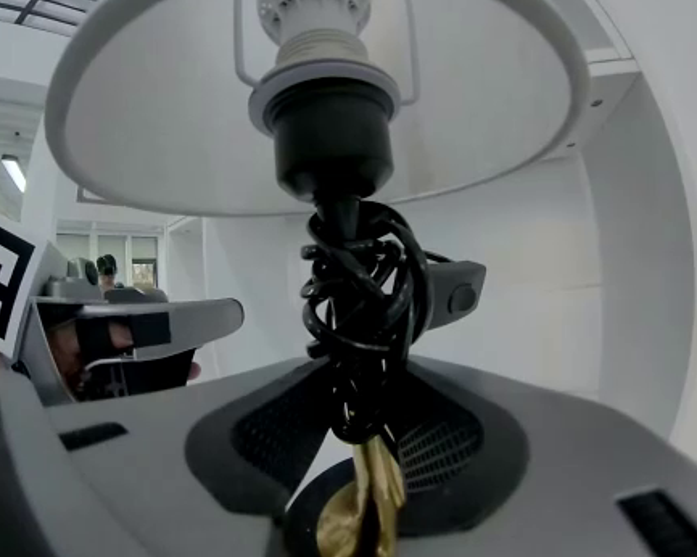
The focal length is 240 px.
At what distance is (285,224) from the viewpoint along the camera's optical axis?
2.200 feet

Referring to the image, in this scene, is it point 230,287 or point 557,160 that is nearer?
point 557,160

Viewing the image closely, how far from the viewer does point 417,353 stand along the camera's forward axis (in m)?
0.511

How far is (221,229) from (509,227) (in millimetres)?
593

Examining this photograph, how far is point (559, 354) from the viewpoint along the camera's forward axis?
0.355m

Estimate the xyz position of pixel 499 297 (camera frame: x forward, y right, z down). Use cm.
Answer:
(40.9, 28.0, 4.1)

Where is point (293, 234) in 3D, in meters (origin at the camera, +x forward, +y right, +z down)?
(0.680, -0.158, -0.125)

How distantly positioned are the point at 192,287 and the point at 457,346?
75.0cm

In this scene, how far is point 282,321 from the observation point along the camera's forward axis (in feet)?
2.136

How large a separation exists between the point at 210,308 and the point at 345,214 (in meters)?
0.126

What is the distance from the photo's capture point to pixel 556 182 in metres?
0.323

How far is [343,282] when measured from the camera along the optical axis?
0.317ft

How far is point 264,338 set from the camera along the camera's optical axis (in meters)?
0.602

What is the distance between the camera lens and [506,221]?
385mm

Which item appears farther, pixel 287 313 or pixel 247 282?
pixel 287 313

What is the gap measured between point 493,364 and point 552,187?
34.8 centimetres

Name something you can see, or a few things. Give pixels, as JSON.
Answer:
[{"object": "shiny brass-like stem", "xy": [367, 514]}]
